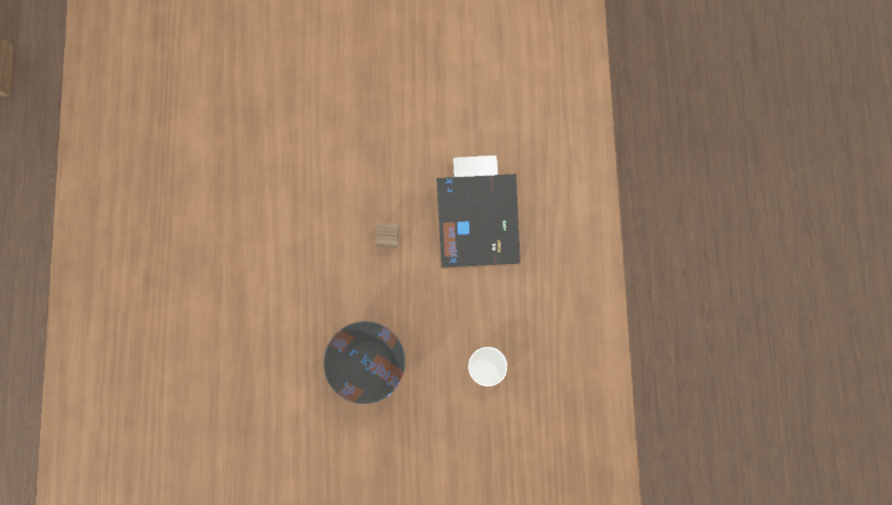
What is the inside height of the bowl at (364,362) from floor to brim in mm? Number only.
48

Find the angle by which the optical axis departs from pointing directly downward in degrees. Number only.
9

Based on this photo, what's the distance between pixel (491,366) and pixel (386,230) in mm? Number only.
239

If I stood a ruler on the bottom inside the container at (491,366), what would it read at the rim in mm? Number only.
26

